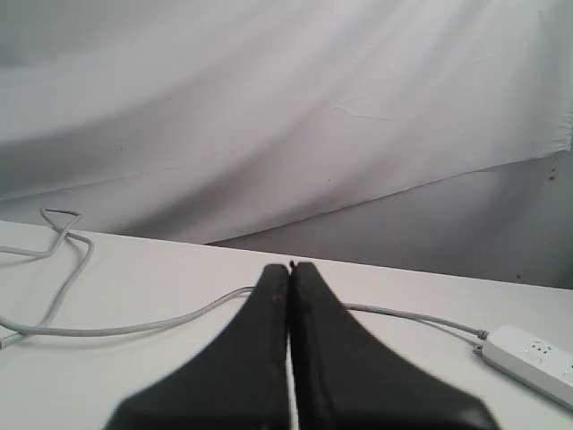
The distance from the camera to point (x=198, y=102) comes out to 28 inches.
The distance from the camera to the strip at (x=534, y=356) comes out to 18 inches.
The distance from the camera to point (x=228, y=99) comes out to 28 inches.
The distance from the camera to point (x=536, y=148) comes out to 32 inches.
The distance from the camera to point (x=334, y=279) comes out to 25 inches.
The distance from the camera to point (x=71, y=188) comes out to 29 inches.
